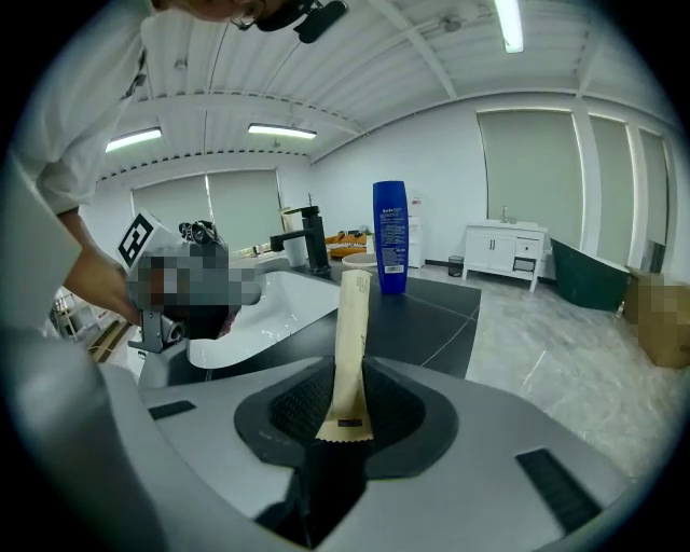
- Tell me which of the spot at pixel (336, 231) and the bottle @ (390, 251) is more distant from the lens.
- The spot at pixel (336, 231).
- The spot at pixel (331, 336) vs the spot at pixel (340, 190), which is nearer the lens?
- The spot at pixel (331, 336).
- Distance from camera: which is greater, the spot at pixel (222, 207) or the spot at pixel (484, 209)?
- The spot at pixel (222, 207).
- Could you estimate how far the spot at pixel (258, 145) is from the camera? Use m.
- 2.73 metres.
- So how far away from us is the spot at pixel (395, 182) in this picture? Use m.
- 0.22 metres.
